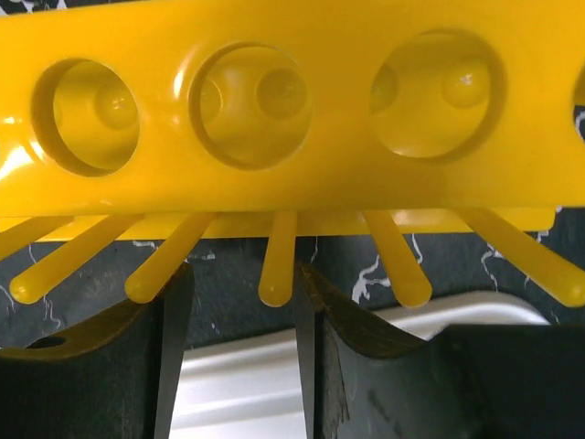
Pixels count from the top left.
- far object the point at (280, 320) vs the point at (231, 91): the point at (280, 320)
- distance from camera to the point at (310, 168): 3 in
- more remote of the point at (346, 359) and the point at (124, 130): the point at (124, 130)
